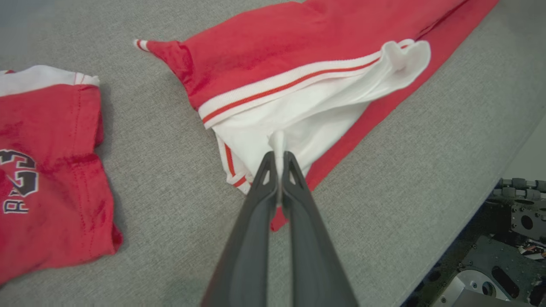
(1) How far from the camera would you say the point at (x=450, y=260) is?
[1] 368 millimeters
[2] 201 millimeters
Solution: [1]
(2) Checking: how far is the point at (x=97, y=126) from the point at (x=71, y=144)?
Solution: 20 millimeters
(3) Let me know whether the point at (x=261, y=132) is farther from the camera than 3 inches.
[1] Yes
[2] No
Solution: [1]
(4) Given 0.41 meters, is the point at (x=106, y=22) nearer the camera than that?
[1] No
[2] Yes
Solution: [2]
